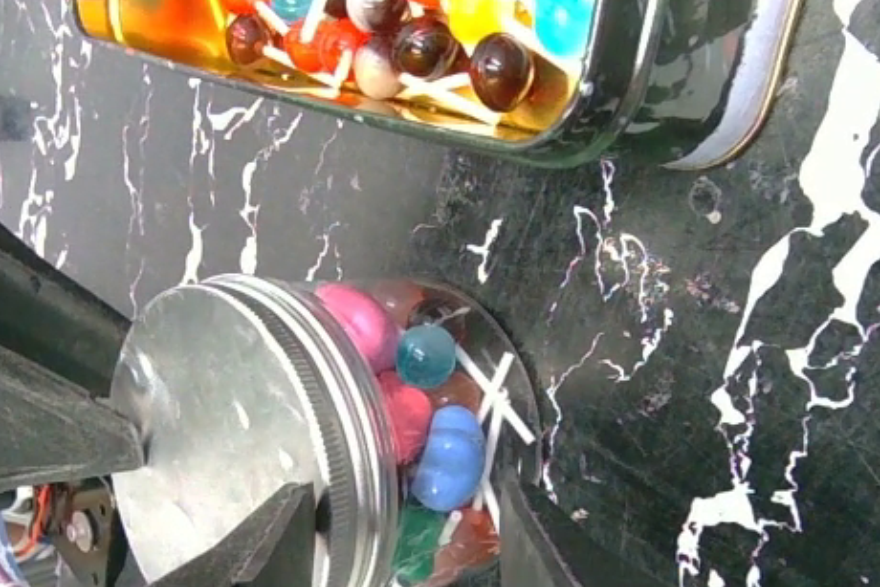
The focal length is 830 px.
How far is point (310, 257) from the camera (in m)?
0.249
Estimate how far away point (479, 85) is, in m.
0.173
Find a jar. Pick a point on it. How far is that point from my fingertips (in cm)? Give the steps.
Where the fingertips would meet: pixel (408, 499), depth ~ 14.9 cm
Jar: pixel (335, 385), depth ~ 15.7 cm
Ahead = object depth - fingertip depth = 15.7 - 14.9 = 0.8 cm
Right of the fingertips ~ -1.4 cm
Down from the fingertips ~ -2.0 cm
Distance = sqrt(ahead**2 + right**2 + down**2) = sqrt(0.8**2 + (-1.4)**2 + (-2.0)**2) = 2.6 cm
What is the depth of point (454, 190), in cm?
20.5
